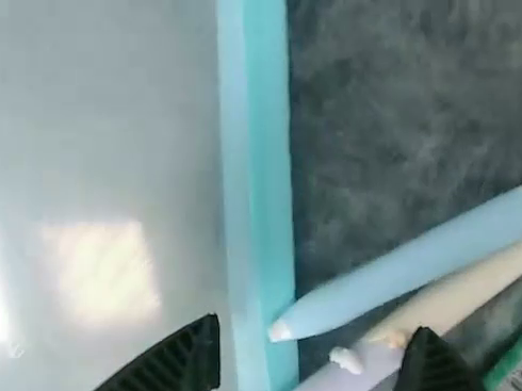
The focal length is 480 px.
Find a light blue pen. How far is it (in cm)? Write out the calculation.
Position in the image: (510, 217)
Endpoints: (423, 234), (444, 275)
Apparent span = √((444 − 423)² + (275 − 234)²) = 46 px
True span ≈ 1.2 cm
Depth = focal length × true span / apparent span = 480 × 1.2 / 46 = 12.5 cm
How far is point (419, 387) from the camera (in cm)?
10.3
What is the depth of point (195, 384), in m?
0.113
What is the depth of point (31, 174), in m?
0.131
